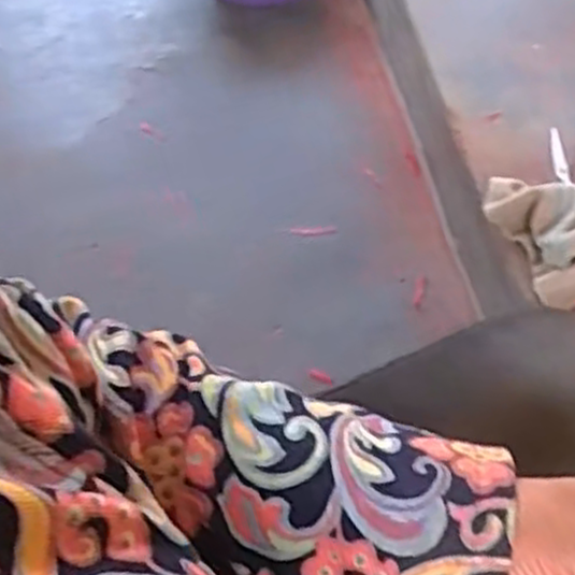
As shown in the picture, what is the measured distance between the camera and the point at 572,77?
39.60 inches

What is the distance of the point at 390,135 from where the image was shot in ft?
3.895

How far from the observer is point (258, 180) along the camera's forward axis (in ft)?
3.963

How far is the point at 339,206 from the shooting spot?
1.162 metres

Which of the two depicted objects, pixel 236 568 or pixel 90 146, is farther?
pixel 90 146

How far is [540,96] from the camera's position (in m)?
1.003

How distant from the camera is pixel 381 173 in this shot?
117.2cm

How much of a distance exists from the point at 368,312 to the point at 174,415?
2.331ft

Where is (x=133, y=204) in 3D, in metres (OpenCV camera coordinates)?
(-0.221, -0.121, 1.219)

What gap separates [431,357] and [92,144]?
92.5cm

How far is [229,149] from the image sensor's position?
1.249 metres

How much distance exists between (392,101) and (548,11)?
0.847ft

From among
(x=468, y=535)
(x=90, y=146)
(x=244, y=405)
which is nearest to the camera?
(x=468, y=535)

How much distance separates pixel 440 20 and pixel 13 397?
958mm

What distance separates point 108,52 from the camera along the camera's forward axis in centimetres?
143.5

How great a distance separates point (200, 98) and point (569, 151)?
2.065 feet

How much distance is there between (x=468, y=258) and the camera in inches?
41.59

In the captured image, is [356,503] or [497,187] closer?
[356,503]

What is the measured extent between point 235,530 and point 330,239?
31.56 inches

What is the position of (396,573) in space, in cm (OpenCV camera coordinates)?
(4.5, 11.8, 34.1)

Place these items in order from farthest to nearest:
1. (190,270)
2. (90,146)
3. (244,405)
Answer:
(90,146) > (190,270) > (244,405)

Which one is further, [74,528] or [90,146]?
[90,146]

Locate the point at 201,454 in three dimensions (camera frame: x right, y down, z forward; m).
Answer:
(-0.036, 0.071, 0.357)
